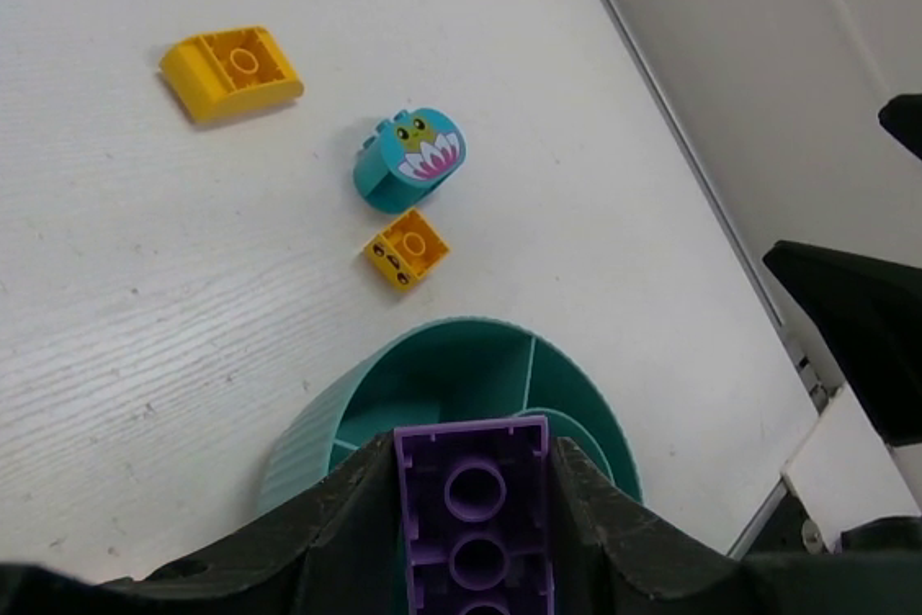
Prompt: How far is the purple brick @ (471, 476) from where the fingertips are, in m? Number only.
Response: 0.009

